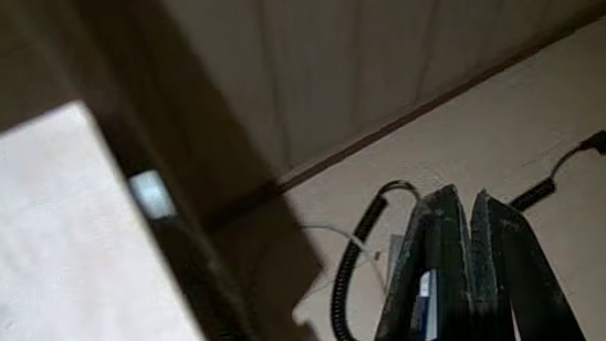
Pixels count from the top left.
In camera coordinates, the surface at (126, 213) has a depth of 16 inches.
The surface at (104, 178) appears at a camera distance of 17 inches.
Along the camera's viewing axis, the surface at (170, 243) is 16 inches out.
